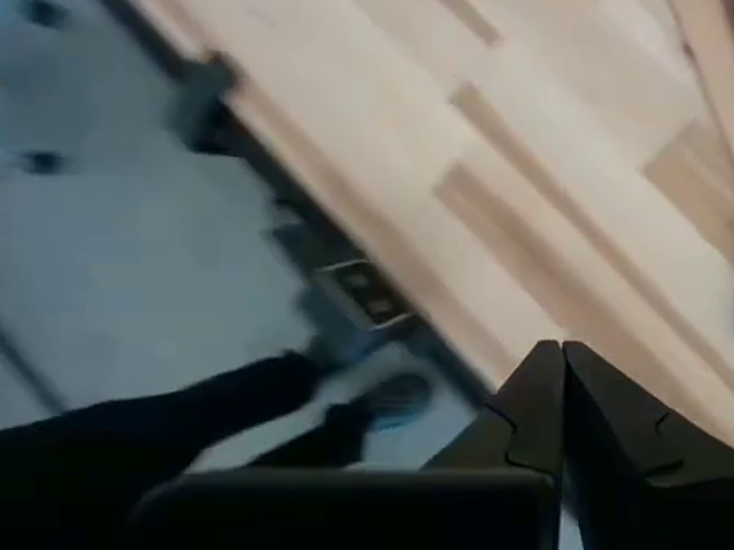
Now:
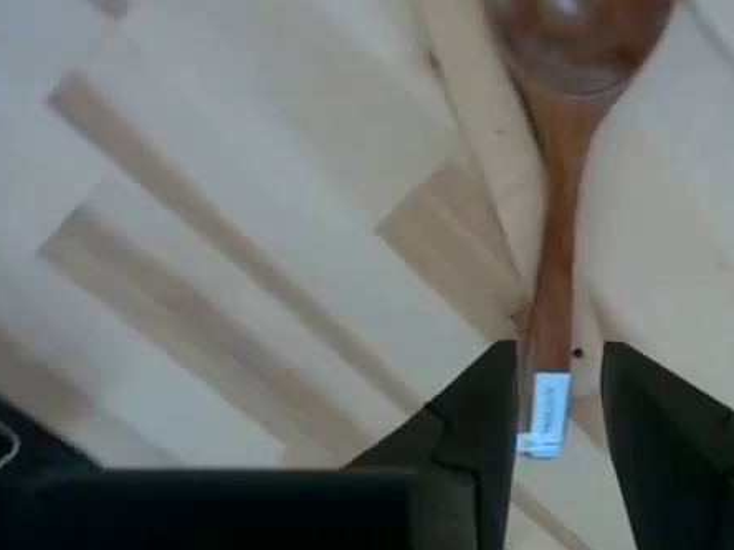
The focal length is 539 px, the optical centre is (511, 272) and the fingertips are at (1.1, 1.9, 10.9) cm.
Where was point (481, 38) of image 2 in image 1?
[723, 30]
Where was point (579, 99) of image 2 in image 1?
out of view
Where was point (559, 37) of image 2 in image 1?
out of view
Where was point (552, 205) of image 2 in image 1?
out of view
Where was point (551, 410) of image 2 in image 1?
out of view
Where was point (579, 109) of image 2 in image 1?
out of view
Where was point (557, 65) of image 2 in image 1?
out of view
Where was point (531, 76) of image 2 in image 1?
out of view
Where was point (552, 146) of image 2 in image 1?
out of view
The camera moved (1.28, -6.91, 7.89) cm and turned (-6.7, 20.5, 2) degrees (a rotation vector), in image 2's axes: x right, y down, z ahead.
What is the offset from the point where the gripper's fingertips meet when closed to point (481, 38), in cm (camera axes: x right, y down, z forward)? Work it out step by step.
Match in image 1: (723, 30)
Lens distortion: small
With the camera's turn undone = (723, 30) rotated by (6.7, -20.5, -2) degrees = (517, -34)
Parallax in y = -34 − 38 = -72 px
Pixels from centre = -34 − 272 = -306 px
Depth = (focal length × move down − pixels from centre × move ahead) ÷ parallax = (539 × (-6.91) − (-306) × 7.89) ÷ (-72) = (-3724.49 − (-2414.34)) ÷ (-72) = -1310.15 ÷ (-72) = 18.2 cm
Right of the camera = (x − centre x) × depth ÷ focal length = (481 − 511) × 18.2 ÷ 539 = -1.0 cm
Down from the camera = (y − centre y) × depth ÷ focal length = (38 − 272) × 18.2 ÷ 539 = -7.9 cm
Offset = (right, down, depth) − fingertips = (-1.0, -7.9, 18.2) − (1.1, 1.9, 10.9) = (-2.1, -9.8, 7.3) cm
Would the fingertips close on that exact spot? no
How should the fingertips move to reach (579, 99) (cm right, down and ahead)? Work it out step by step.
Match in image 1: out of view, so can't triangulate
Estimated depth ≈ 17.0 cm
Right of the camera = (x − centre x) × depth ÷ focal length = (579 − 511) × 17.0 ÷ 539 = 2.1 cm
Down from the camera = (y − centre y) × depth ÷ focal length = (99 − 272) × 17.0 ÷ 539 = -5.5 cm
Offset = (right, down, depth) − fingertips = (2.1, -5.5, 17.0) − (1.1, 1.9, 10.9) = (1.0, -7.4, 6.1) cm
Would the fingertips close on that exact spot? no
